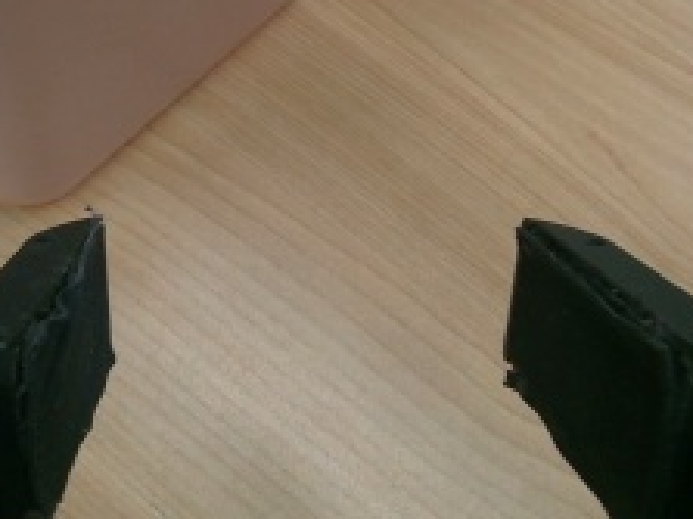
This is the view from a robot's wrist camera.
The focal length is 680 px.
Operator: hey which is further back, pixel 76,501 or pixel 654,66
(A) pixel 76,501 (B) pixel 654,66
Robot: (B)
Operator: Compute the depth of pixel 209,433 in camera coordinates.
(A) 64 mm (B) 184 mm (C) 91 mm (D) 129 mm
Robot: (B)
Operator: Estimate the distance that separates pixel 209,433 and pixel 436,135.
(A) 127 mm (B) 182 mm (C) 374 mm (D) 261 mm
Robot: (A)
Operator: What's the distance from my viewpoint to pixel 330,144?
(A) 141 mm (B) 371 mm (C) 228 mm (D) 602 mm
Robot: (C)
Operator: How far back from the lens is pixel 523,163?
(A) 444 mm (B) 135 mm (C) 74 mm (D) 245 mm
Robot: (D)
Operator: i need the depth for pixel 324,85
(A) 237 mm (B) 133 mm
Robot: (A)
